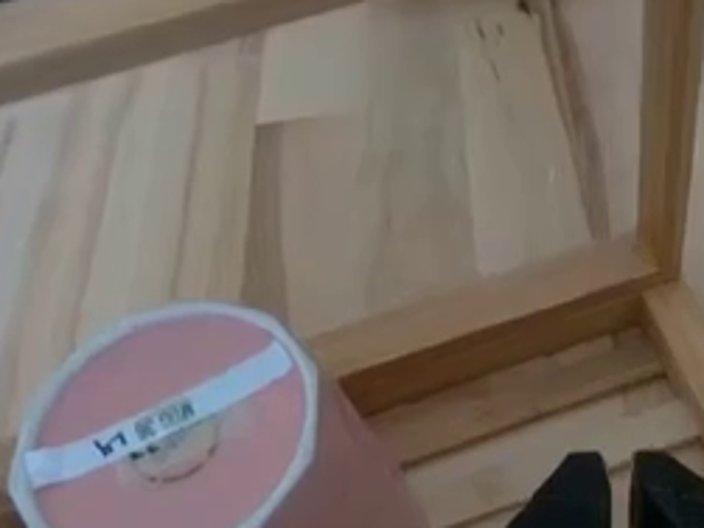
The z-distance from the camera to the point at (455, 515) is 28 cm.
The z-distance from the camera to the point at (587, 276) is 30 cm.
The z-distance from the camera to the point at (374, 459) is 24 cm.
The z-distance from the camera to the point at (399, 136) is 40 cm.
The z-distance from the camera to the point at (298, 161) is 40 cm.
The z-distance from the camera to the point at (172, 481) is 21 cm.
